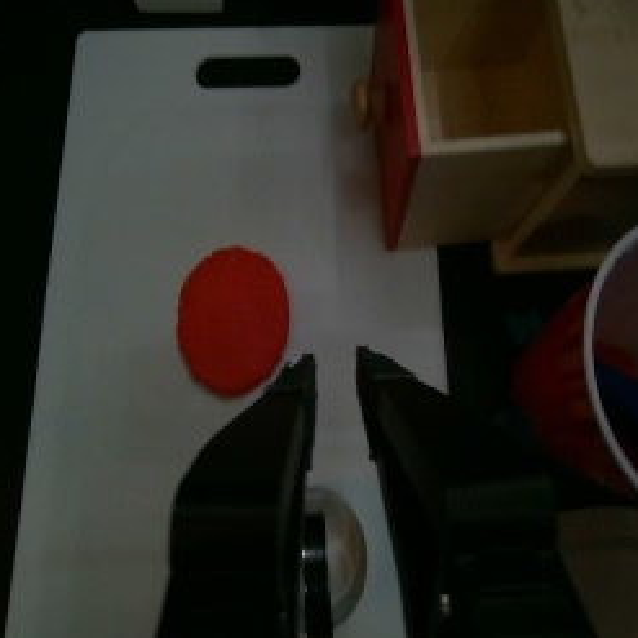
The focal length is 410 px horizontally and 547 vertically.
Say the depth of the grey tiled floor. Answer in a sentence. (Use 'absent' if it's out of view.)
absent
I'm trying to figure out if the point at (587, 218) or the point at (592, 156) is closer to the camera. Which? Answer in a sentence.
Pretty sure it's the point at (592, 156).
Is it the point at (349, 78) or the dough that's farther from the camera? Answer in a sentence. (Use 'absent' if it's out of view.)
The point at (349, 78) lies farther out.
